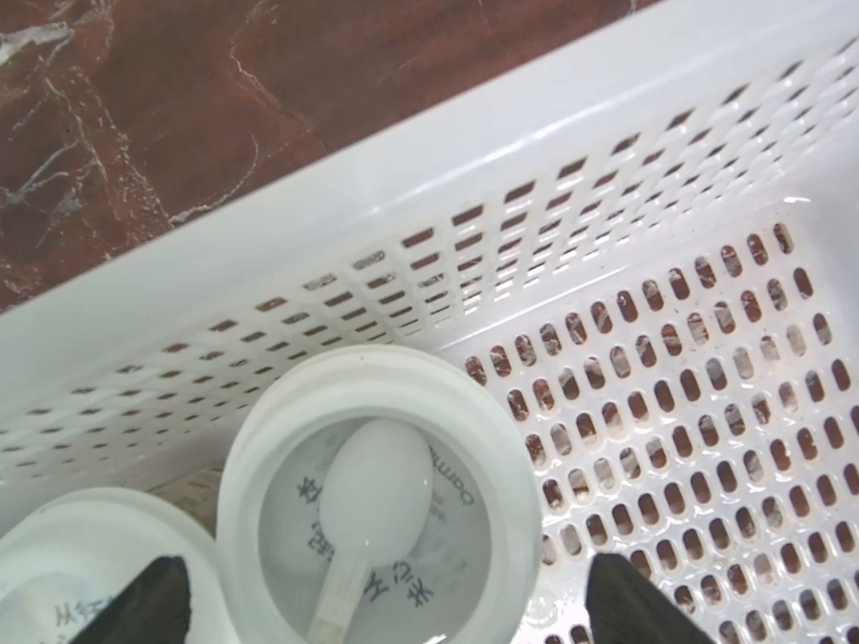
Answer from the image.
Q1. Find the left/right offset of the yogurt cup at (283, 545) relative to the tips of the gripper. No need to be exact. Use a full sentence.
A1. With respect to the gripper tips, the lateral displacement of the yogurt cup at (283, 545) is 1 inch to the left.

